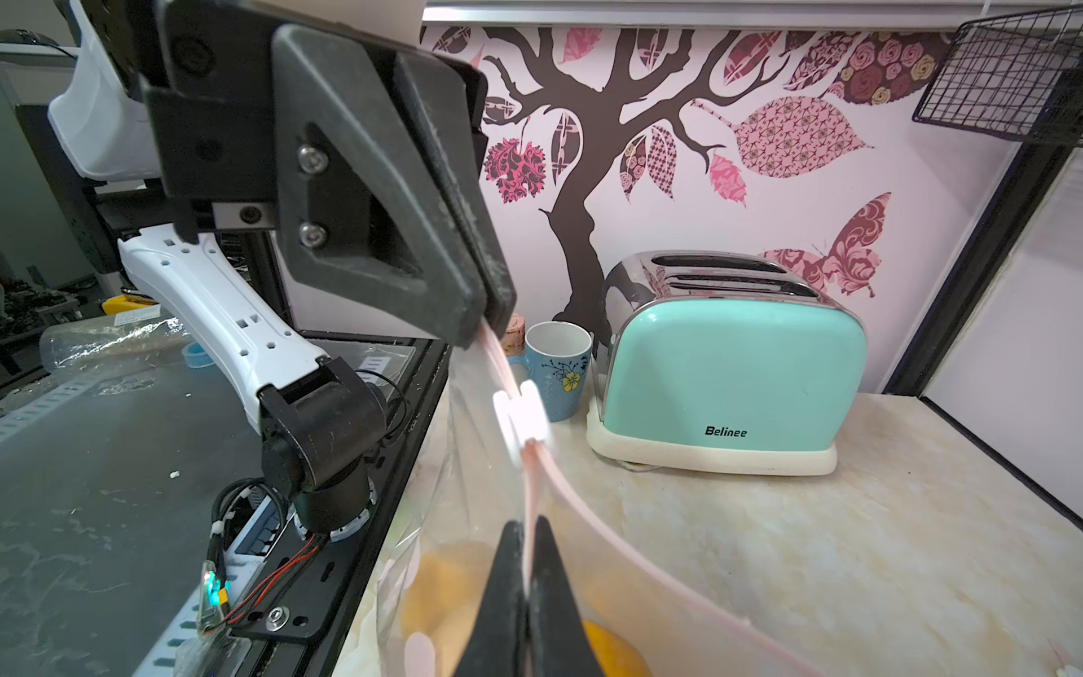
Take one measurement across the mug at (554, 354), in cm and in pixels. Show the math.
Real size ≈ 9.9 cm
Edges: (534, 325), (581, 393)
Size in the image = √((581 − 534)² + (393 − 325)²) = 83 px
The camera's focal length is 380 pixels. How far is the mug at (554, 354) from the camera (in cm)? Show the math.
Distance from the camera = focal length × real size / size in the image = 380 × 9.9 / 83 = 45.3 cm
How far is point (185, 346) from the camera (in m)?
0.562
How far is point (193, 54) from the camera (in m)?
0.089
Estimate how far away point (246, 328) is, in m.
0.306
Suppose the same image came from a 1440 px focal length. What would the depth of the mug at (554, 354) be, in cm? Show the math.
Distance from the camera = focal length × real size / size in the image = 1440 × 9.9 / 83 = 171.8 cm
